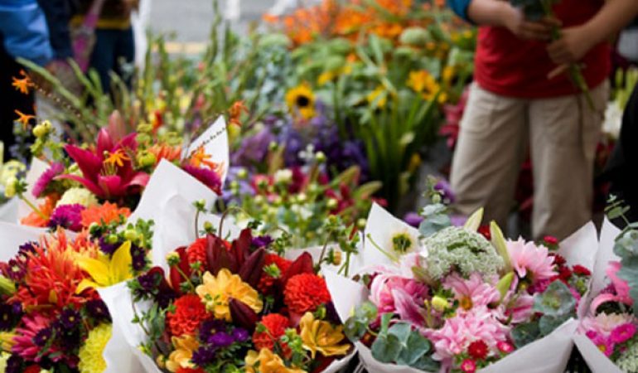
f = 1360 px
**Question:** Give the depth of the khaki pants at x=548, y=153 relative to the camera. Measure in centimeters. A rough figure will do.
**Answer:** 330 cm.

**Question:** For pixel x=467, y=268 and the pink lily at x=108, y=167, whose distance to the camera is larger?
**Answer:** The pink lily at x=108, y=167.

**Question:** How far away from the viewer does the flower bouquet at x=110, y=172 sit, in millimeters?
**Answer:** 2181 mm.

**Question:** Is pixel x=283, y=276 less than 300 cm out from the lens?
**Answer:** Yes.

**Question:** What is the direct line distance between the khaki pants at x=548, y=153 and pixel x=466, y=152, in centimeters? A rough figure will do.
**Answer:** 22 cm.

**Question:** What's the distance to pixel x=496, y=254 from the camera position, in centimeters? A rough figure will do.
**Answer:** 186 cm.

